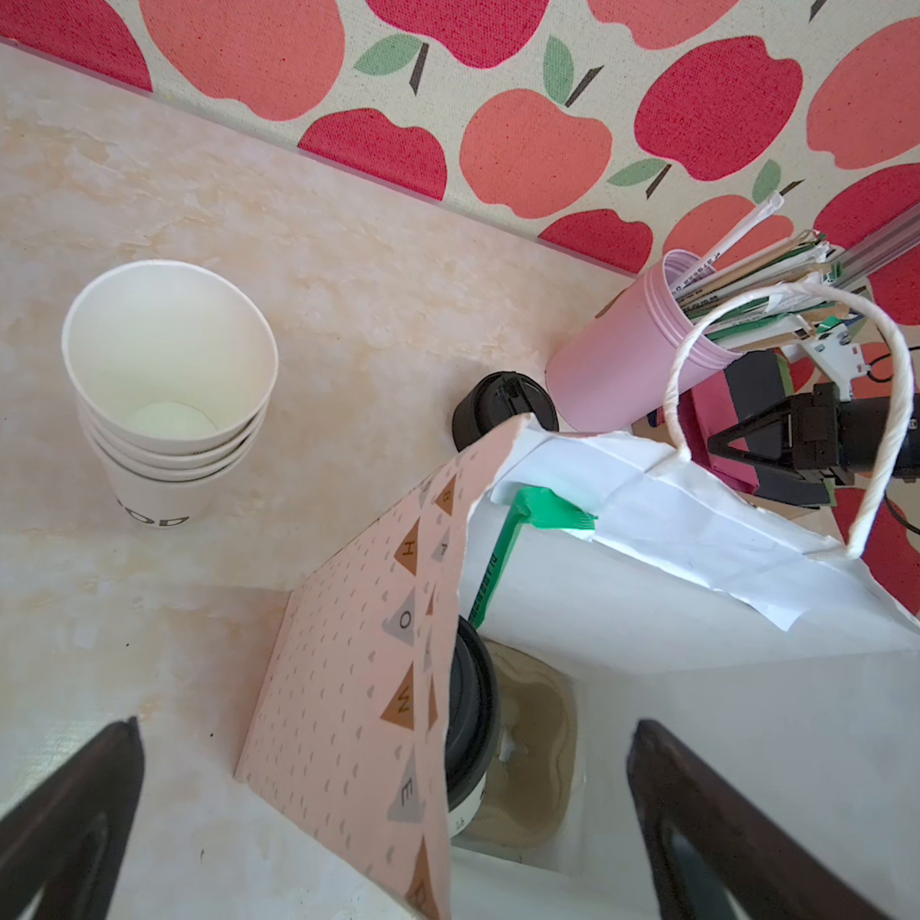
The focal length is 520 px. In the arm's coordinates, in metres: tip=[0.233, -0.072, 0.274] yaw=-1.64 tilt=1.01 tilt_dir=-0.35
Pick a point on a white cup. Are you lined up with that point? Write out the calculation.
White cup: pixel (167, 336)
Going straight down, the gripper lands at: (206, 739)
Gap right in the image ≈ -0.060 m
Gap up in the image ≈ 0.176 m
Image right, in the arm's axes = (cos(yaw), sin(yaw)) = (cos(-1.64), sin(-1.64)) = (-0.069, -0.998)
Image up, in the arm's axes = (-sin(yaw), cos(yaw)) = (0.998, -0.069)
Move = gap right × image right + gap up × image up = -0.060 × (-0.069, -0.998) + 0.176 × (0.998, -0.069) = (0.180, 0.048) m
Goal = tip + move = (0.233, -0.072) + (0.180, 0.048) = (0.413, -0.024) m
Length of the move = √(0.180² + 0.048²) = 0.186 m
Lined up (within 0.02 m)? 0.186 ≥ 0.02, so no
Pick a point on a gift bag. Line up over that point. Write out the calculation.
Gift bag: pixel (709, 621)
Going straight down, the gripper lands at: (206, 739)
Gap right in the image ≈ 0.198 m
Gap up in the image ≈ 0.046 m
Image right, in the arm's axes = (cos(yaw), sin(yaw)) = (cos(-1.64), sin(-1.64)) = (-0.069, -0.998)
Image up, in the arm's axes = (-sin(yaw), cos(yaw)) = (0.998, -0.069)
Move = gap right × image right + gap up × image up = 0.198 × (-0.069, -0.998) + 0.046 × (0.998, -0.069) = (0.032, -0.201) m
Goal = tip + move = (0.233, -0.072) + (0.032, -0.201) = (0.265, -0.273) m
Length of the move = √(0.032² + (-0.201)²) = 0.204 m
Already lined up (within 0.02 m)? 0.204 ≥ 0.02, so no
